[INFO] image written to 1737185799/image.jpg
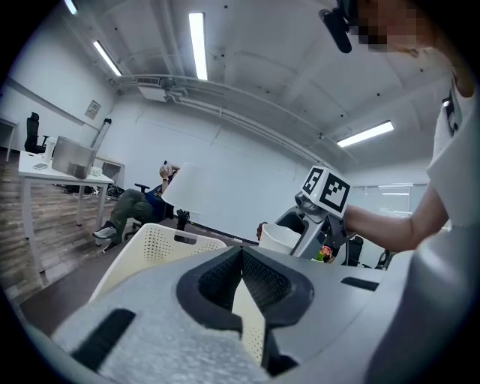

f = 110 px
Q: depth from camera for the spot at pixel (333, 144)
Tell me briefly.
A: Estimated at 2.61 m.
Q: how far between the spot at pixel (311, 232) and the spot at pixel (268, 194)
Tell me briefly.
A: approx 2.81 m
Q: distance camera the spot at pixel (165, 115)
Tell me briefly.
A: The camera is 2.52 m from the spot at pixel (165, 115).
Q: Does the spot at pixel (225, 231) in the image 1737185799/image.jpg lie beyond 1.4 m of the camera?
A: Yep.
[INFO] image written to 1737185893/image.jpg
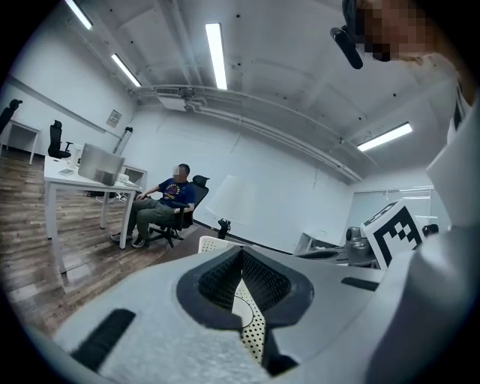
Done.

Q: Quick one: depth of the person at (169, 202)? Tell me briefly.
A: It's roughly 1.33 m from the lens.
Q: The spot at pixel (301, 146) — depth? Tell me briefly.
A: About 2.42 m.
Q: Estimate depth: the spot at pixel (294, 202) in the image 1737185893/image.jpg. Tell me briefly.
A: 2.77 m or so.
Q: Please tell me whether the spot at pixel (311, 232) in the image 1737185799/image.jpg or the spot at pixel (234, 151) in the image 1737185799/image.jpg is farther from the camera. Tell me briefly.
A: The spot at pixel (234, 151) in the image 1737185799/image.jpg sits farther back.
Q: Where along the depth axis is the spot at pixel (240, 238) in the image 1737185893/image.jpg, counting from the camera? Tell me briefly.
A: Somewhere near 2.70 m.
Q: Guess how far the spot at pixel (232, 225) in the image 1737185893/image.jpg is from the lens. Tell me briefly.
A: The camera is 2.73 m from the spot at pixel (232, 225) in the image 1737185893/image.jpg.
